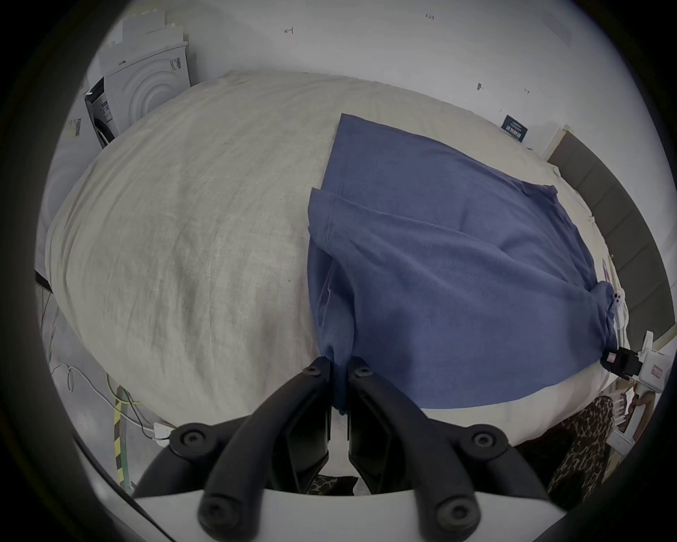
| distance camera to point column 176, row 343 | 10.0 cm |
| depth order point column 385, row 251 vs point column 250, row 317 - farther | point column 385, row 251 |
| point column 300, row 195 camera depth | 16.6 cm |
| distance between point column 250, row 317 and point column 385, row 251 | 10.5 cm |
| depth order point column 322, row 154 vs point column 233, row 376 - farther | point column 322, row 154 |
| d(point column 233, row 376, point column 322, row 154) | 22.6 cm |
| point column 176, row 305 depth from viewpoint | 11.1 cm |
